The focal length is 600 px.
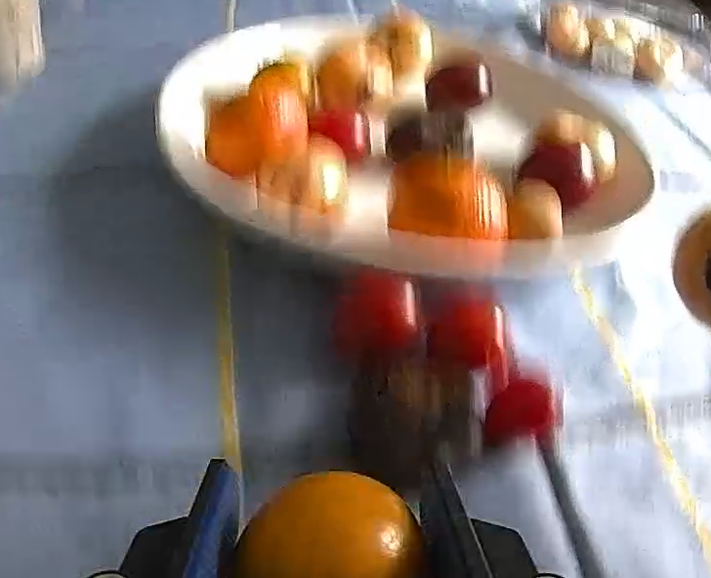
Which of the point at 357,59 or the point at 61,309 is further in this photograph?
the point at 357,59

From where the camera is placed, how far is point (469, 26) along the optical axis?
51.3 centimetres

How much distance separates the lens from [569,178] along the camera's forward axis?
25.9 cm

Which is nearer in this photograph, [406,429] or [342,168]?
[406,429]

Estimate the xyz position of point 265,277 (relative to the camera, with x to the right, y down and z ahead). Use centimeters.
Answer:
(-3.6, -0.5, 24.1)

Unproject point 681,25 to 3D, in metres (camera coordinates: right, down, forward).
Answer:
(0.312, -0.255, 0.474)

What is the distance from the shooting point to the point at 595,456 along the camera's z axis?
19.6 centimetres

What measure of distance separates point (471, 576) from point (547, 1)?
0.544 m

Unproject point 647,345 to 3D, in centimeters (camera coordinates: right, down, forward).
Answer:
(12.7, 2.3, 23.9)

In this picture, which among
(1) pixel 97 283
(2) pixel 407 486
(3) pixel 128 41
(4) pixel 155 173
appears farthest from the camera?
(3) pixel 128 41

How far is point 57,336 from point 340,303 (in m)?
0.108

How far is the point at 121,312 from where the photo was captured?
220 mm

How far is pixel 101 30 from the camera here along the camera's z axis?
443 mm

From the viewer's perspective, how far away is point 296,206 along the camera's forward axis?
230 millimetres

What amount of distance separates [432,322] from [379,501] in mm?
105

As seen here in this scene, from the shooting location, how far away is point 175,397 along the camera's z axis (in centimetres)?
19.5

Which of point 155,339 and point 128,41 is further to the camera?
point 128,41

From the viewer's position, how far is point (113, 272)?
0.770 feet

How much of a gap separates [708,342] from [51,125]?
0.376m

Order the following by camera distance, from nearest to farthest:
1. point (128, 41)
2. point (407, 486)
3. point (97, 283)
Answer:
point (407, 486) → point (97, 283) → point (128, 41)

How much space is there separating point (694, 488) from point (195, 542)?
185 millimetres

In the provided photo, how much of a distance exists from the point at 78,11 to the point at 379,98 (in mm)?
355

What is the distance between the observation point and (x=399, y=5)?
1.748 feet
